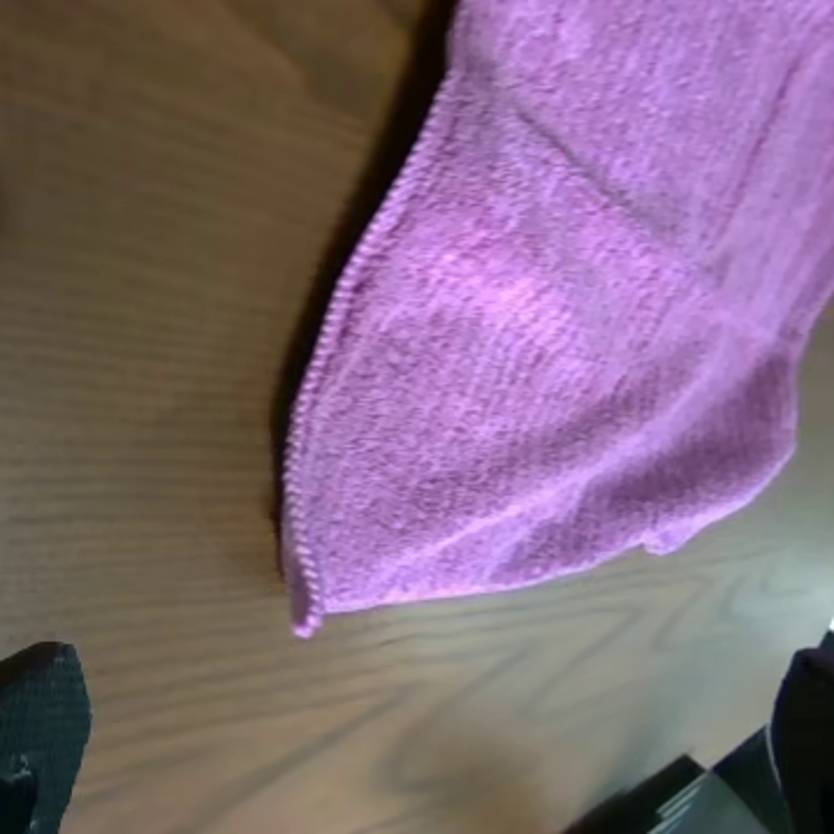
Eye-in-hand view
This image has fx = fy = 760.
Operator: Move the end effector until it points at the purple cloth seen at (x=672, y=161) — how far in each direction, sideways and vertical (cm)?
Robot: 8.3 centimetres to the right; 3.9 centimetres up
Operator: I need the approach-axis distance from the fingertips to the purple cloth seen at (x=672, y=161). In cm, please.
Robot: 19.1 centimetres
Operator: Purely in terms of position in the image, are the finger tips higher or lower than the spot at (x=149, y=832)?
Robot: higher
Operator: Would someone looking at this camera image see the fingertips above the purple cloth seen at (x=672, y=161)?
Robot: no
